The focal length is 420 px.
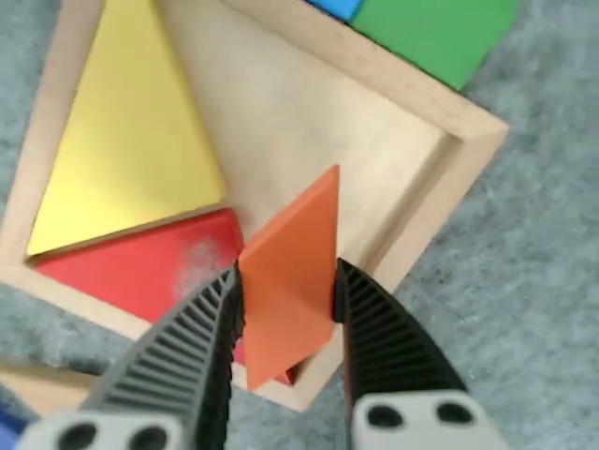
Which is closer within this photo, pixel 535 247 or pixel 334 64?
pixel 334 64

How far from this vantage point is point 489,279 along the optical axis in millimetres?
143

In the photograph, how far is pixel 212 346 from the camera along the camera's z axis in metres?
0.093

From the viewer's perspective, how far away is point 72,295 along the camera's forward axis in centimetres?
14.5

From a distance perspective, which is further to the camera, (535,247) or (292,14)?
(535,247)

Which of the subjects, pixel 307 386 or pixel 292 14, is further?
pixel 307 386

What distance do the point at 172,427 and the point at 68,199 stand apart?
0.297 ft

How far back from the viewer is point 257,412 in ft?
0.551

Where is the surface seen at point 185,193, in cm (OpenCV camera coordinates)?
(-3.5, -1.1, 13.1)

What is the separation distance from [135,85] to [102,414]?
8.5cm

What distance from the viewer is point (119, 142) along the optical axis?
125 mm

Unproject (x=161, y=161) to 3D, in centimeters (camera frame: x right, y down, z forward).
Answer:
(-4.1, -2.0, 12.7)

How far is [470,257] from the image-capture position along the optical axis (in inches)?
5.49

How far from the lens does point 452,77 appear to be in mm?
118

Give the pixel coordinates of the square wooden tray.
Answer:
(421, 98)

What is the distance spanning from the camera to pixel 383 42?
115mm

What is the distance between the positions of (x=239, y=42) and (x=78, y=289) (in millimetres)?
96

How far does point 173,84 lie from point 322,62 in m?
0.042
